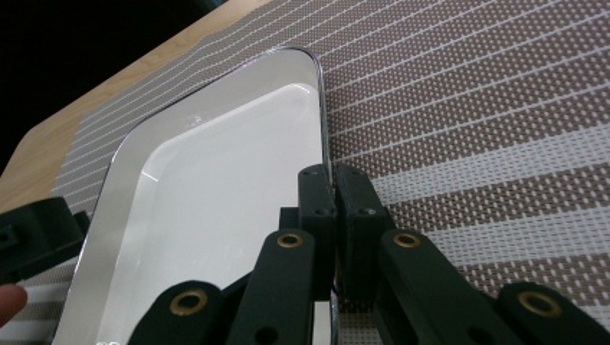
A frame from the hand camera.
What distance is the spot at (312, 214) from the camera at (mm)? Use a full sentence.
The depth of the spot at (312, 214) is 73 millimeters.
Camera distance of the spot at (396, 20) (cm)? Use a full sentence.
The camera is separated from the spot at (396, 20) by 14.3 centimeters.
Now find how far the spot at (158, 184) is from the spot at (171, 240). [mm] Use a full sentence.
Between the spot at (171, 240) and the spot at (158, 184), the distance is 44 millimeters.
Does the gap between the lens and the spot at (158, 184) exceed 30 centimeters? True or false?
false
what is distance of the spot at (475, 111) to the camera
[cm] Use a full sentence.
The spot at (475, 111) has a depth from the camera of 10.6 centimeters.
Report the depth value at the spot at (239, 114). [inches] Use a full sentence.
The z-distance from the camera to the spot at (239, 114) is 6.9 inches.
